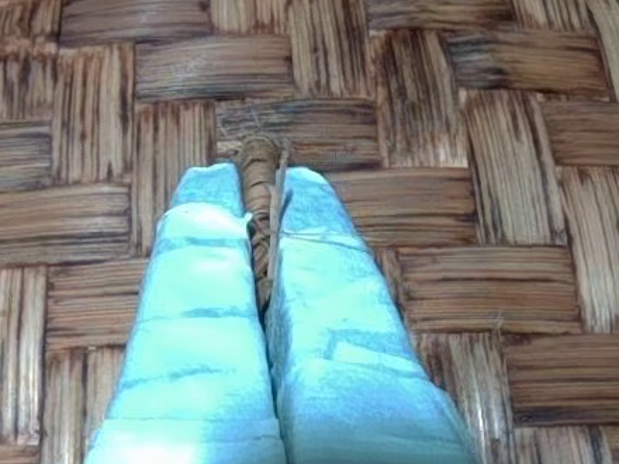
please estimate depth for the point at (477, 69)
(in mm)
162 mm.

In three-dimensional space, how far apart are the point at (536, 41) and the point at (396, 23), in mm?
24 mm.

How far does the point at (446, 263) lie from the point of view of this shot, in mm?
145 mm.

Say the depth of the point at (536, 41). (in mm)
166 mm.

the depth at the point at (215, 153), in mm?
150 mm.

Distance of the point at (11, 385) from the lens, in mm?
131 mm.

